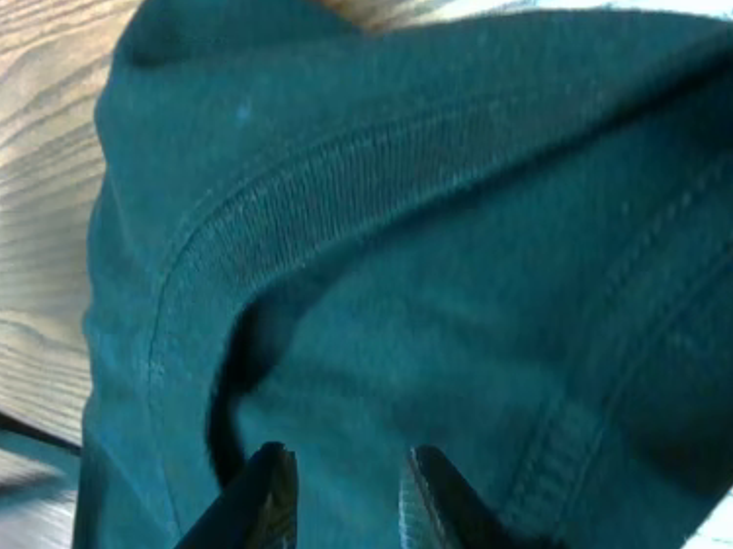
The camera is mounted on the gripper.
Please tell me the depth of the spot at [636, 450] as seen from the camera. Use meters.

The spot at [636, 450] lies at roughly 0.14 m from the camera.

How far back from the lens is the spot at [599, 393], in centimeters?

Relative to the camera, the spot at [599, 393] sits at a depth of 14 cm.

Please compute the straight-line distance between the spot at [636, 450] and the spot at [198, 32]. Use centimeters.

The direct distance between the spot at [636, 450] and the spot at [198, 32] works out to 15 cm.

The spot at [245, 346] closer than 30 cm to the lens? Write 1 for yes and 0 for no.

1

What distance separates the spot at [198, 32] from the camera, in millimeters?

Measured from the camera, the spot at [198, 32] is 175 mm away.

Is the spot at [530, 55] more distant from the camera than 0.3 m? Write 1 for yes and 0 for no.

0

